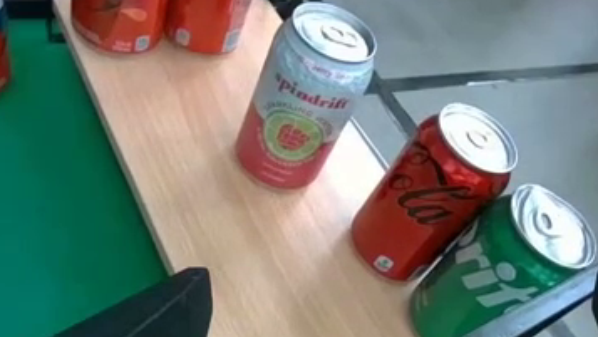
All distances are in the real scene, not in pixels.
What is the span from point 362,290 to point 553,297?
0.154 metres

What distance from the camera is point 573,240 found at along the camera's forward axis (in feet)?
0.919

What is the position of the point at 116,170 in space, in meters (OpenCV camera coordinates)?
(-0.133, 0.002, 0.421)

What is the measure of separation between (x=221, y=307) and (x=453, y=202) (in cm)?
15.1

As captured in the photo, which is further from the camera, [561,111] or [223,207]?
[561,111]

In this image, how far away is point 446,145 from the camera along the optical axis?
1.003 feet

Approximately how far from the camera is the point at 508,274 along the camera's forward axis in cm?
28.0

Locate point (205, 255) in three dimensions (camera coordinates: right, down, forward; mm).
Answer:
(-58, 55, 348)

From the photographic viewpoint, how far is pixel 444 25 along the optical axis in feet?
8.317

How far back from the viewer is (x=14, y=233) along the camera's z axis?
0.364 metres

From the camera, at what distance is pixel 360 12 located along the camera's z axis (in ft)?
7.739

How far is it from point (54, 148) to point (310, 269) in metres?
0.208

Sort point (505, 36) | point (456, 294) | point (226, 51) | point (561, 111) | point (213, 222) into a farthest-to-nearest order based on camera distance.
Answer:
point (505, 36) → point (561, 111) → point (226, 51) → point (213, 222) → point (456, 294)

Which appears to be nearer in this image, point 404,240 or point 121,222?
point 404,240

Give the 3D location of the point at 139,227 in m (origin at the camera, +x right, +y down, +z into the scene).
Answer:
(-0.110, 0.042, 0.395)

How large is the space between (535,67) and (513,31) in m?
0.294

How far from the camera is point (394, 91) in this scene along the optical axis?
6.772 feet

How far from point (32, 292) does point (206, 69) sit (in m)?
0.212

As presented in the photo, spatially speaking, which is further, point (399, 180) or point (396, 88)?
point (396, 88)

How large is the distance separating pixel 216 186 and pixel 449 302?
176 millimetres

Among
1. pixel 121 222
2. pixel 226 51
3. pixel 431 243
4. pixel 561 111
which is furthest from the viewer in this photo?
pixel 561 111

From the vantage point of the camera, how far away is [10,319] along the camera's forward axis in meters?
0.330

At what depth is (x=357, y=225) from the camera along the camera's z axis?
1.263ft
